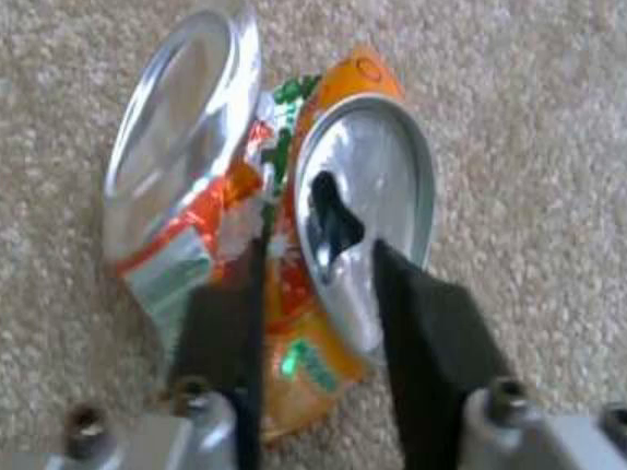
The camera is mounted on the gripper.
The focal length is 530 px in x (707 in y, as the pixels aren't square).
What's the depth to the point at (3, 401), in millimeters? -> 139 mm or so.
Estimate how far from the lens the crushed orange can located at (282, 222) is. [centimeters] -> Close to 12.5 cm.
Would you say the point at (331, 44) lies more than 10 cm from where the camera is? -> Yep.
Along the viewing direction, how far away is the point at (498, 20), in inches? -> It's 8.2 in away.
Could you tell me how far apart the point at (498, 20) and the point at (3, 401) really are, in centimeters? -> Somewhere around 19.5 cm.
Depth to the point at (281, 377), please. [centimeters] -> Around 12.2 cm.
